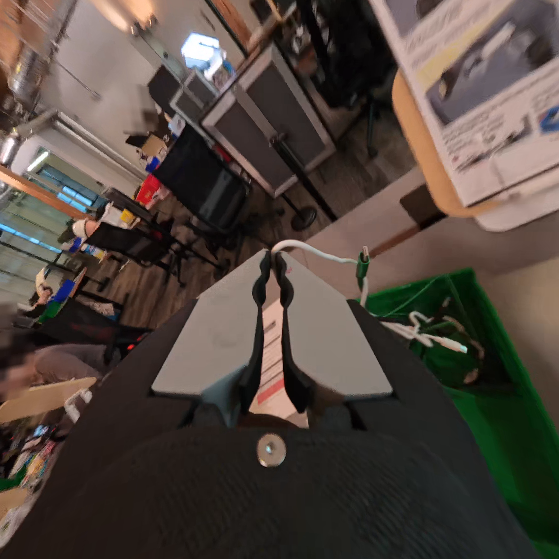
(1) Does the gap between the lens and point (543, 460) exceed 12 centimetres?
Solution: yes
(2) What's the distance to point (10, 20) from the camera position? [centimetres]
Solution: 364.1 centimetres
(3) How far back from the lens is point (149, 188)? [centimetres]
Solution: 252.3 centimetres
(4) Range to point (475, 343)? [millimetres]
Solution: 367 millimetres
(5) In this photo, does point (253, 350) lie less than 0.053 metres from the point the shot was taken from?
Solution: no
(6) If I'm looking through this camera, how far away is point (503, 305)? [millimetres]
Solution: 390 millimetres
